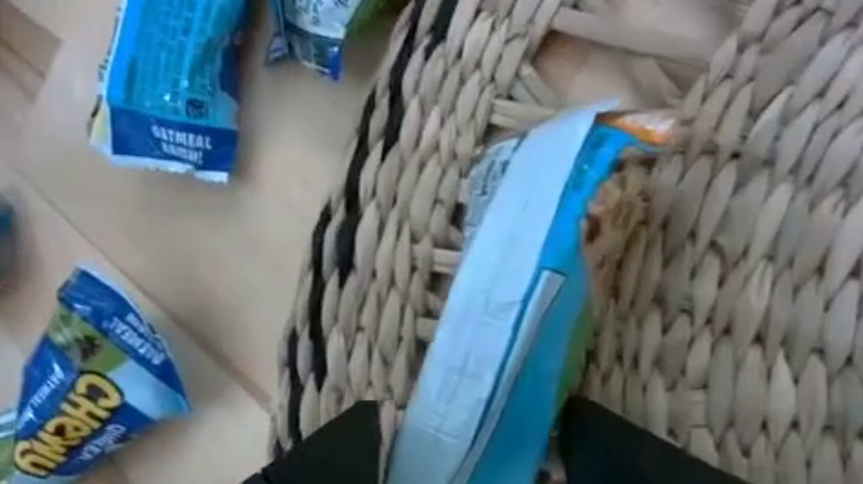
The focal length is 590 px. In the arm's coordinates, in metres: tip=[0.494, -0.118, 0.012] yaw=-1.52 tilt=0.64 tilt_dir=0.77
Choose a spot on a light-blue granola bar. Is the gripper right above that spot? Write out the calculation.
Light-blue granola bar: at (510, 302)
Where the gripper would land: (477, 427)
Offset right in the picture ~ 0.014 m
Offset up in the picture ~ 0.019 m
Picture right, in the arm's axes = (cos(yaw), sin(yaw)) = (cos(-1.52), sin(-1.52)) = (0.051, -0.999)
Picture up, in the arm's axes = (-sin(yaw), cos(yaw)) = (0.999, 0.051)
Move = offset right * picture right + offset up * picture up = 0.014 * (0.051, -0.999) + 0.019 * (0.999, 0.051) = (0.020, -0.013) m
Target = tip + move = (0.494, -0.118) + (0.020, -0.013) = (0.514, -0.131) m
Length of the move = sqrt(0.020**2 + (-0.013)**2) = 0.024 m
Lined up (within 0.02 m)? 0.024 >= 0.02, so no
